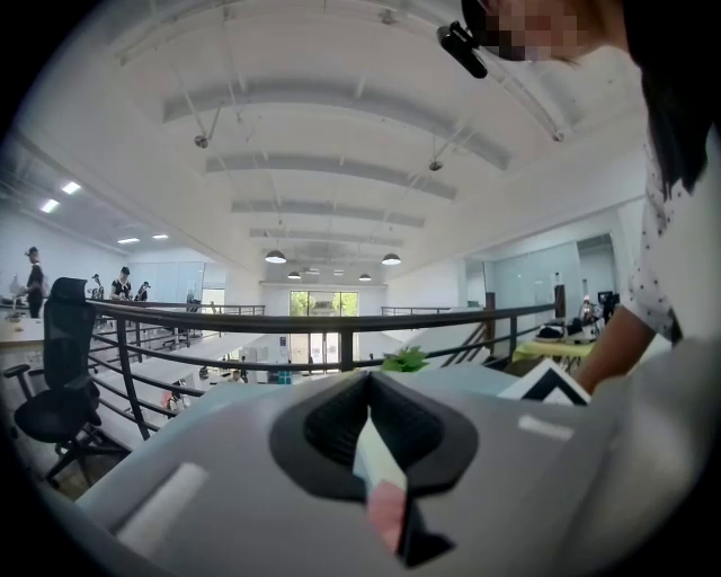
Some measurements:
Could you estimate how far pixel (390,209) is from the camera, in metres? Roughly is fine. Its depth is about 4.5 metres.
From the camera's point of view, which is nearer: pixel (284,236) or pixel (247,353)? That's pixel (284,236).
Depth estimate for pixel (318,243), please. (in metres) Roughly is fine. About 5.9 metres from the camera.
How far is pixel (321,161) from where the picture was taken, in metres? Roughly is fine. It's about 2.8 metres away.
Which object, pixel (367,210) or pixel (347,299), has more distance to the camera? That would be pixel (347,299).
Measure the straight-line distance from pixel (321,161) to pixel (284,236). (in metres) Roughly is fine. That's roughly 3.2 metres.
